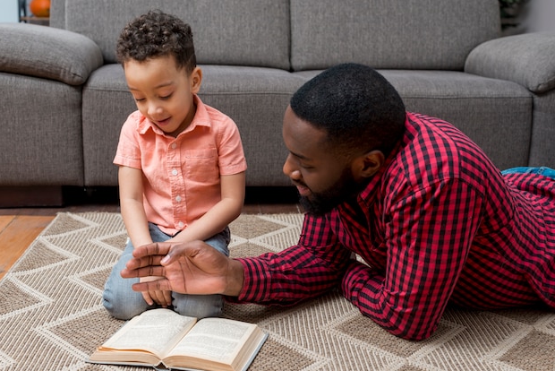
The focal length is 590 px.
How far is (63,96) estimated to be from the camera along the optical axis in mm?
1900

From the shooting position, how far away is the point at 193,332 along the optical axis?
1.09m

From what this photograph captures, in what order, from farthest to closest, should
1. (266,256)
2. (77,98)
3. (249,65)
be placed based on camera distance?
(249,65) → (77,98) → (266,256)

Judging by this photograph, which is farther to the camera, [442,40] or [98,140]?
[442,40]

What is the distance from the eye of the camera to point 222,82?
1966 millimetres

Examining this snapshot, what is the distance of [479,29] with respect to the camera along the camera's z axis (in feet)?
8.49

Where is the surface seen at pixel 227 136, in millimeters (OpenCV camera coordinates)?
(-110, -108, 1316)

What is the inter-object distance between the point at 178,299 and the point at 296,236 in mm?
623

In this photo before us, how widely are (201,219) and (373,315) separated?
0.41 meters

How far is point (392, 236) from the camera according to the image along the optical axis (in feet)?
3.48

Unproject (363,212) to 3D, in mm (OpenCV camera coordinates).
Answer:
(165, 52, 1133)

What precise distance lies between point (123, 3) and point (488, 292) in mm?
1817

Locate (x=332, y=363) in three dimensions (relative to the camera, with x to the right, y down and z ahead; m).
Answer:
(0.10, 0.32, 1.06)

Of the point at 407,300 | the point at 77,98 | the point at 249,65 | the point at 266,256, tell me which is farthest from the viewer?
the point at 249,65

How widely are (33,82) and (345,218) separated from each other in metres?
1.22

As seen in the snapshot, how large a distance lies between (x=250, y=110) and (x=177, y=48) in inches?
30.5

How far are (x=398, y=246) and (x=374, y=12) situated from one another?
5.52 ft

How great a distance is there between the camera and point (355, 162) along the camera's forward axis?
1027 millimetres

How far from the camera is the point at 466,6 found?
258 cm

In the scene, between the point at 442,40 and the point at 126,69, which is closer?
the point at 126,69

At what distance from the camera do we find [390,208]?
104cm

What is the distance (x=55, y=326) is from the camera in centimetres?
117

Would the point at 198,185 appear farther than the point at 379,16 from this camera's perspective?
No
